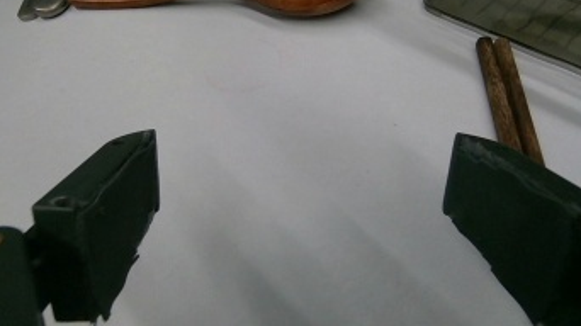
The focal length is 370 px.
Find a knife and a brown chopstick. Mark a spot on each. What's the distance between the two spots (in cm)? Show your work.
Knife: at (51, 5), depth ≈ 22.4 cm
Brown chopstick: at (515, 134), depth ≈ 13.9 cm
Gap in the image plane ≈ 23.8 cm
Depth gap = 22.4 − 13.9 = 8.5 cm
Total distance = √(gap in the image plane² + depth gap²) = √(23.8² + 8.5²) = 25.3 cm
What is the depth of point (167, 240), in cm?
13.0
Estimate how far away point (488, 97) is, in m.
0.155
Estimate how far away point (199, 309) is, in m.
0.114
